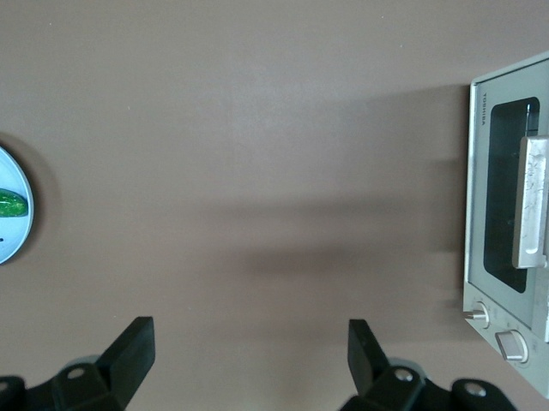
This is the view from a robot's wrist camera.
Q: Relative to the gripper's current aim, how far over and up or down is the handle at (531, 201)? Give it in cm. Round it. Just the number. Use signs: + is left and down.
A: [-26, -4]
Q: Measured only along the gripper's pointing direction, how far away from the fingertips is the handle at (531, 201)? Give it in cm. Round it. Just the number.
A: 18
